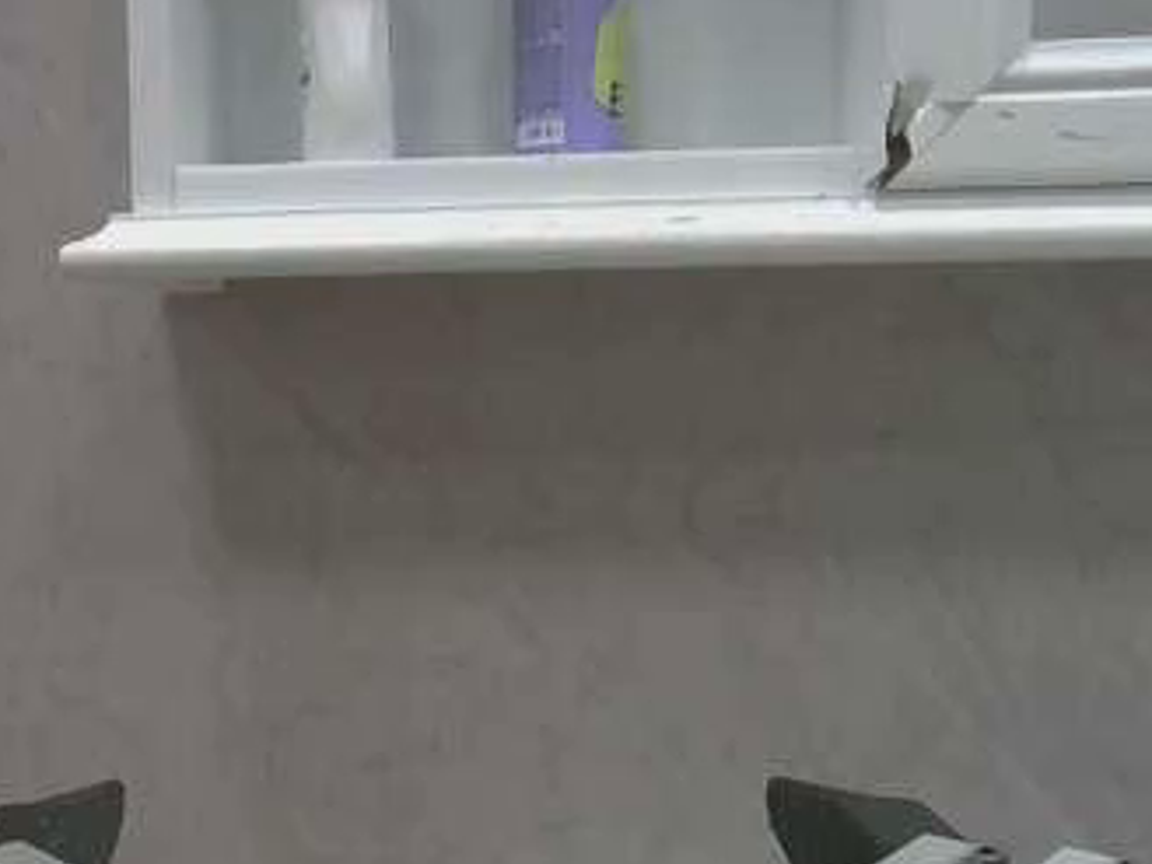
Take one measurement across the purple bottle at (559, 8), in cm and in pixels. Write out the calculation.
Physical span ≈ 4.1 cm
Endpoints: (516, 8), (618, 8)
Span in the image = 618 − 516 = 102 px
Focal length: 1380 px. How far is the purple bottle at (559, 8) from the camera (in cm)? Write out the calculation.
Distance from the camera = focal length × physical span ÷ span in the image = 1380 × 4.1 ÷ 102 = 55.5 cm
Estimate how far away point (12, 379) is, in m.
0.653
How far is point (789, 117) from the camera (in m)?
0.591
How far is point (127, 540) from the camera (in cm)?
65.1
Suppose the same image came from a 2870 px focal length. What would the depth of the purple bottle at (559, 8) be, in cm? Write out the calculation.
Distance from the camera = focal length × physical span ÷ span in the image = 2870 × 4.1 ÷ 102 = 115.4 cm
